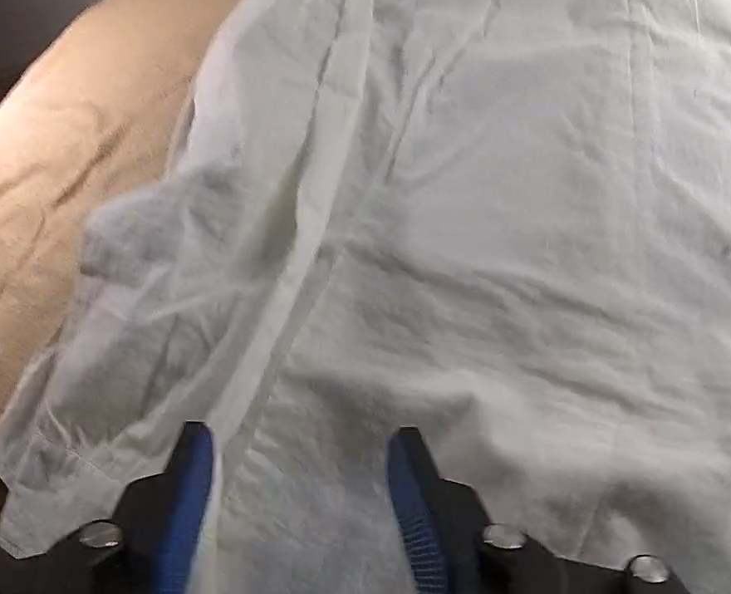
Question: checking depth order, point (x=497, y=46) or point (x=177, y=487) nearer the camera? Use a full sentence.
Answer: When point (x=497, y=46) and point (x=177, y=487) are compared by distance to the camera, the closer is point (x=177, y=487).

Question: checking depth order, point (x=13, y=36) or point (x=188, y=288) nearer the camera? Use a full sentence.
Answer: When point (x=13, y=36) and point (x=188, y=288) are compared by distance to the camera, the closer is point (x=188, y=288).

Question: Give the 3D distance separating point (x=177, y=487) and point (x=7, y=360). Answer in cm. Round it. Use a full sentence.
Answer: distance from point (x=177, y=487) to point (x=7, y=360) is roughly 20 cm

